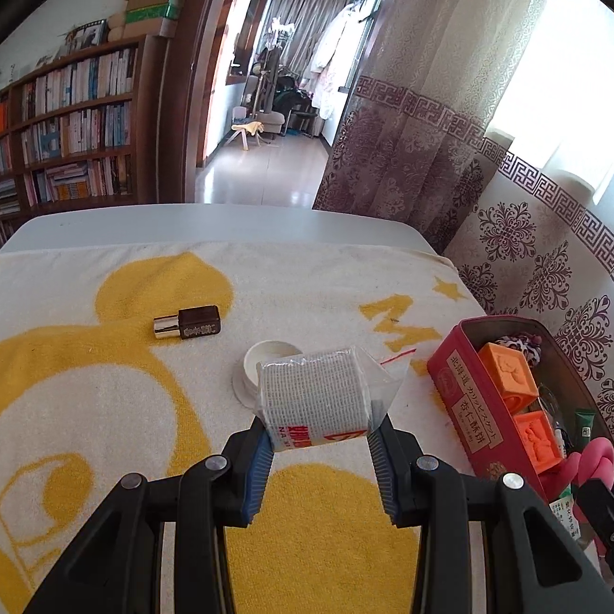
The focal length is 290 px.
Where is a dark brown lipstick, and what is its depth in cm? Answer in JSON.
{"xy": [188, 322], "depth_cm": 22.4}
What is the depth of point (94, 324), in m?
0.21
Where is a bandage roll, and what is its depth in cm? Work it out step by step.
Location: (312, 396)
Edges: (326, 349), (338, 442)
Span in the image = sqrt((338 - 326)**2 + (442 - 349)**2) = 94 px
Physical span ~ 3.7 cm
Distance from the camera = focal length * physical span / span in the image = 290 * 3.7 / 94 = 11.4 cm
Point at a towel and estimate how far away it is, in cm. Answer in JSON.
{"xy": [81, 378], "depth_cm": 17.6}
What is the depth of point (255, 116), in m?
2.76
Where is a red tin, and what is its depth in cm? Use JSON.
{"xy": [468, 392], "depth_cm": 22.1}
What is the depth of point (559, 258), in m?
0.34
